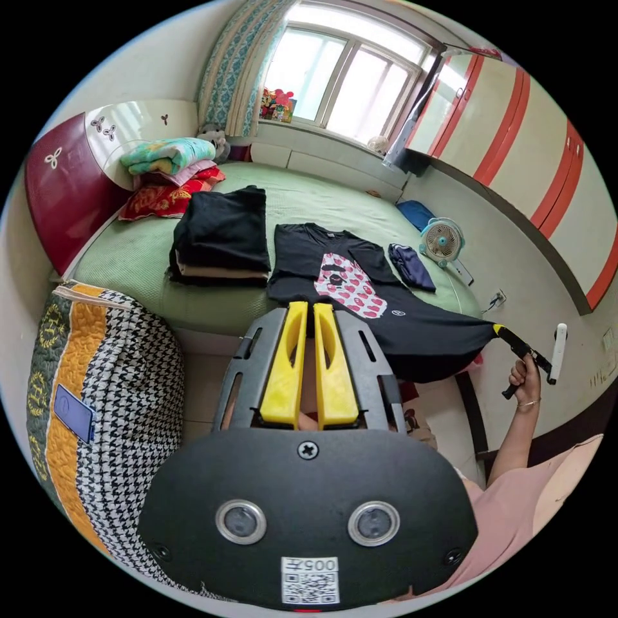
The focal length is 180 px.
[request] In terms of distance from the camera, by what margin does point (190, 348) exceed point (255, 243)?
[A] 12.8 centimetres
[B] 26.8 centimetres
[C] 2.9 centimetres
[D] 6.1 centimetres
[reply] [B]
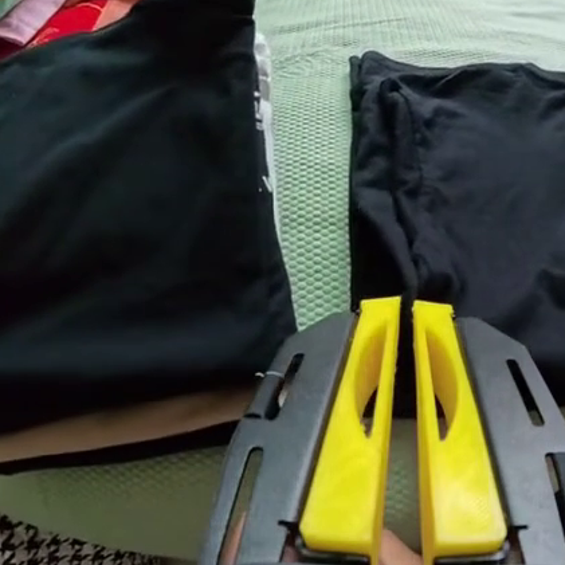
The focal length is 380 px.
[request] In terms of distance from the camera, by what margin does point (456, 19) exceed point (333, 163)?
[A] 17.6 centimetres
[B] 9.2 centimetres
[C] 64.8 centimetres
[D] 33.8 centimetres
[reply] [A]
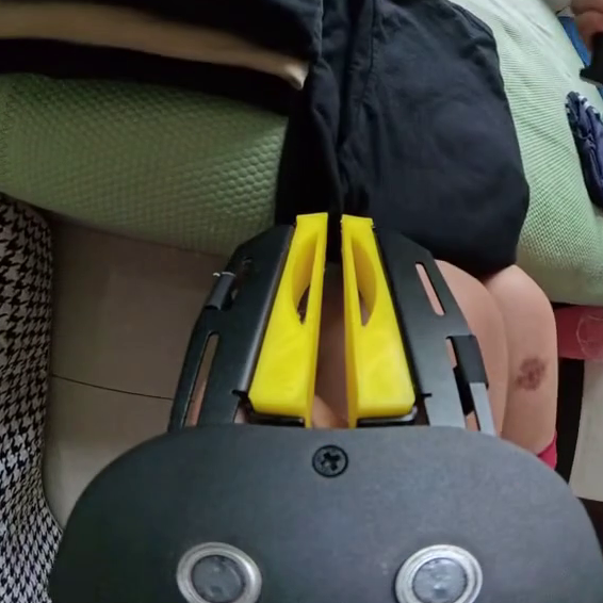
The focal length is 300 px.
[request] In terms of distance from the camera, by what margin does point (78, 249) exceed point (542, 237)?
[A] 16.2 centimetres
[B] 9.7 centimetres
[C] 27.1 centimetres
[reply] [C]
